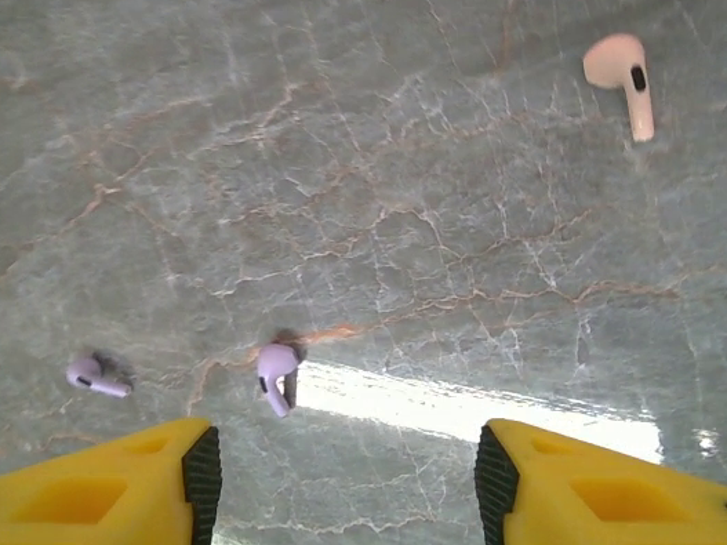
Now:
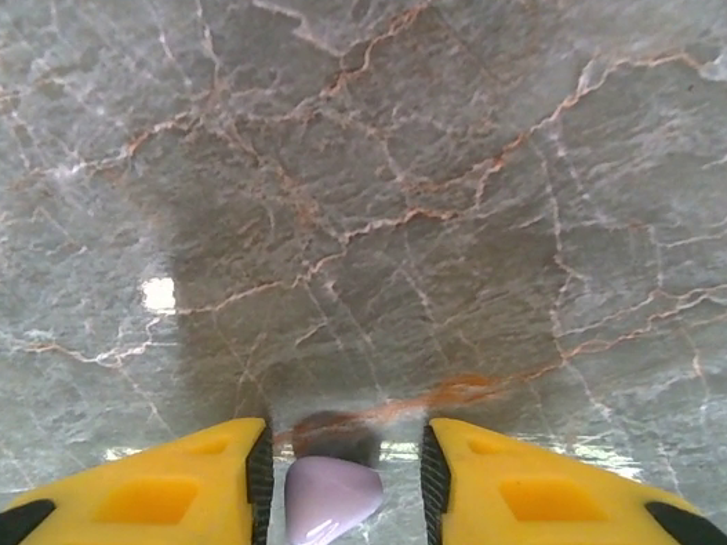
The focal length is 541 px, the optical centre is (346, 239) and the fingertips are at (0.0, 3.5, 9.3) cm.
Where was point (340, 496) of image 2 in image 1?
[287, 358]
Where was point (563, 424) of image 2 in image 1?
[384, 356]
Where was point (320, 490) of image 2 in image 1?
[278, 355]
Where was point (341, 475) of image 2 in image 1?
[289, 351]
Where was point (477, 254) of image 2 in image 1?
[349, 272]
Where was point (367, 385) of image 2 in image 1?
[309, 322]
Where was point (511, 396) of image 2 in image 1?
[362, 338]
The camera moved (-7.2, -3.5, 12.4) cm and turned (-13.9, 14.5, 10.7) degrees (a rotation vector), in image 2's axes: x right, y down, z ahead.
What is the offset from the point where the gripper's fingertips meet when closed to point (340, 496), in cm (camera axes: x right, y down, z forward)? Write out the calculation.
In image 1: (287, 358)
Lens distortion: small
Without the rotation = (287, 358) rotated by (13.9, -14.5, -10.7) degrees = (157, 250)
Parallax in y = 250 − 496 = -246 px
Pixels from centre = 250 − 239 = 11 px
Depth = (focal length × move down − pixels from centre × move ahead) ÷ parallax = (541 × (-3.5) − 11 × 12.4) ÷ (-246) = (-1893.5 − 136.4) ÷ (-246) = -2029.9 ÷ (-246) = 8.3 cm
Right of the camera = (x − centre x) × depth ÷ focal length = (340 − 346) × 8.3 ÷ 541 = -0.1 cm
Down from the camera = (y − centre y) × depth ÷ focal length = (496 − 239) × 8.3 ÷ 541 = 3.9 cm
From the fingertips = (right, down, depth) − fingertips = (-0.1, 3.9, 8.3) − (0.0, 3.5, 9.3) = (-0.1, 0.4, -1.0) cm
Between the fingers? yes
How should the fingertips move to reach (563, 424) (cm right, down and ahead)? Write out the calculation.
In image 1: (384, 356)
Lens distortion: small
Without the rotation = (384, 356) rotated by (13.9, -14.5, -10.7) degrees = (255, 227)
Parallax in x = 255 − 563 = -308 px
Pixels from centre = 255 − 346 = -91 px
Depth = (focal length × move right − pixels from centre × move ahead) ÷ parallax = (541 × (-7.2) − (-91) × 12.4) ÷ (-308) = (-3895.2 − (-1128.4)) ÷ (-308) = -2766.8 ÷ (-308) = 9.0 cm
Right of the camera = (x − centre x) × depth ÷ focal length = (563 − 346) × 9.0 ÷ 541 = 3.6 cm
Down from the camera = (y − centre y) × depth ÷ focal length = (424 − 239) × 9.0 ÷ 541 = 3.1 cm
From the fingertips = (right, down, depth) − fingertips = (3.6, 3.1, 9.0) − (0.0, 3.5, 9.3) = (3.6, -0.4, -0.3) cm
Between the fingers? maybe
